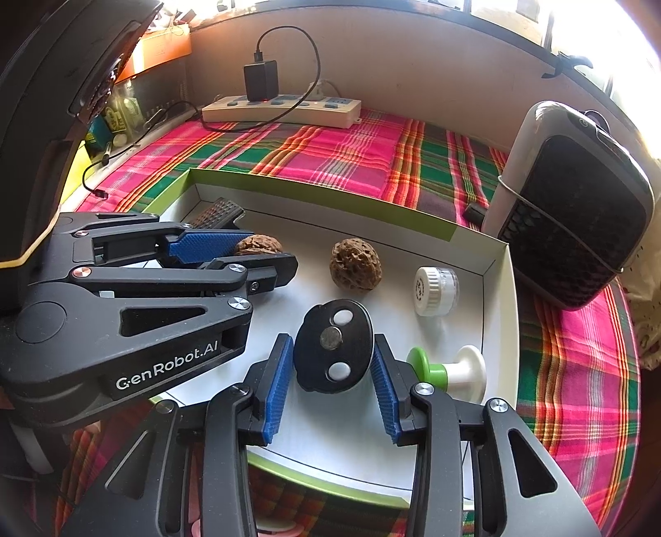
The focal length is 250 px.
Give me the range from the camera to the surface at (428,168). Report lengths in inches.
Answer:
About 9.6 inches.
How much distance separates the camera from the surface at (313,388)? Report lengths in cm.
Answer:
10.4 centimeters from the camera.
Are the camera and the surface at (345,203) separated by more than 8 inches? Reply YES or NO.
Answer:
NO
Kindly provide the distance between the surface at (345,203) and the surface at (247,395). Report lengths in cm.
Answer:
Just about 12.3 centimeters.
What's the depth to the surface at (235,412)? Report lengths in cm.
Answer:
The surface at (235,412) sits about 6.5 centimeters away.
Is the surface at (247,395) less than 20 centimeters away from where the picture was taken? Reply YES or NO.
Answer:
YES
